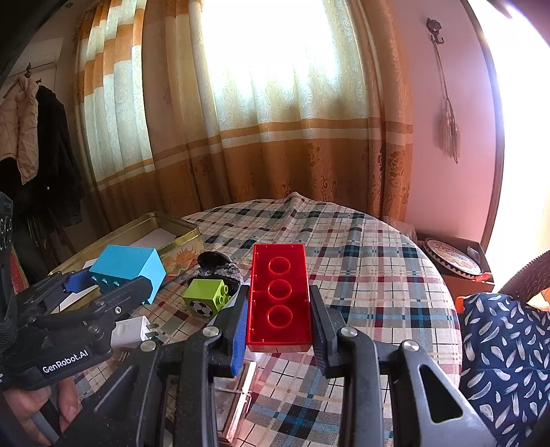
(1) Give me the depth of the long red building block seen at [279, 296]. I need it in cm.
Solution: 10.9 cm
(2) Give me the depth of the green football block seen at [206, 299]. I need it in cm.
Solution: 19.3 cm
(3) Give me the depth of the teal block seen at [129, 266]. I need it in cm.
Solution: 13.7 cm
(4) Give me the depth of the spot at [254, 266]. I need it in cm.
Solution: 11.8 cm
(5) Give me the depth of the spot at [119, 257]. I need it in cm.
Solution: 14.4 cm
(6) Give me the depth of the spot at [162, 186]. I need it in cm.
Solution: 75.2 cm
(7) Give me the depth of the spot at [178, 141]. I need it in cm.
Solution: 71.4 cm
